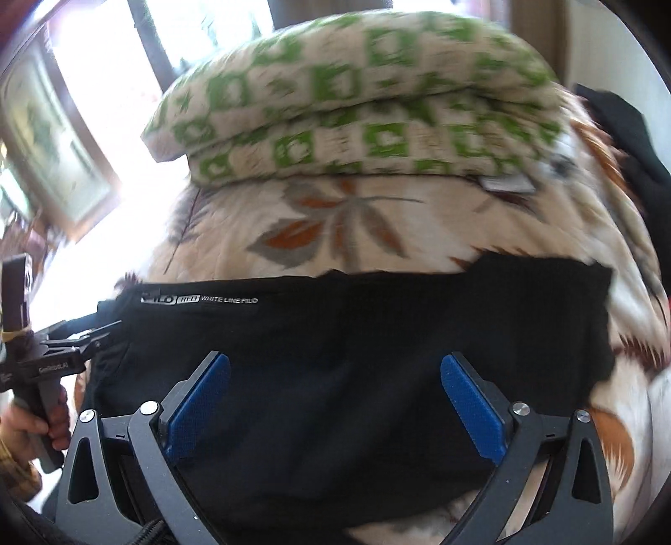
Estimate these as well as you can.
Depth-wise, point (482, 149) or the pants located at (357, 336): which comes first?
The pants located at (357, 336)

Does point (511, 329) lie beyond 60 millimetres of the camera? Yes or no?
Yes

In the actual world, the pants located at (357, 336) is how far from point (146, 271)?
211 millimetres

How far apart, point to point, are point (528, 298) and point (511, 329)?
28 millimetres

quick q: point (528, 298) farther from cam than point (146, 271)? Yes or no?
No

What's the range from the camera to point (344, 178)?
224 millimetres

